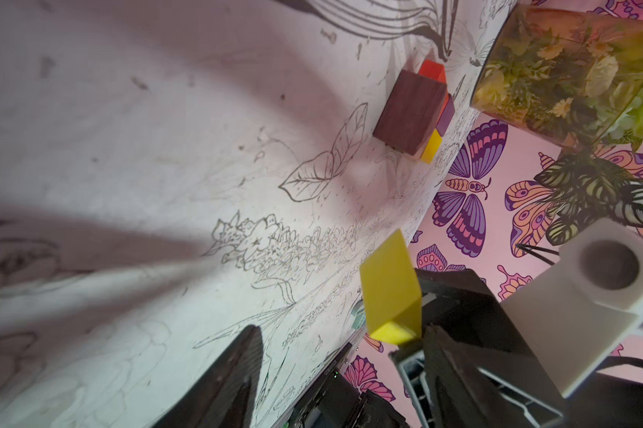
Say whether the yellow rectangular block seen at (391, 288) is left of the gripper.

No

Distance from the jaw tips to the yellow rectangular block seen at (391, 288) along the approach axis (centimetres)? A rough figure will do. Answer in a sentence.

Depth-wise, along the approach, the yellow rectangular block seen at (391, 288) lies in front of the fingers by 1 centimetre.

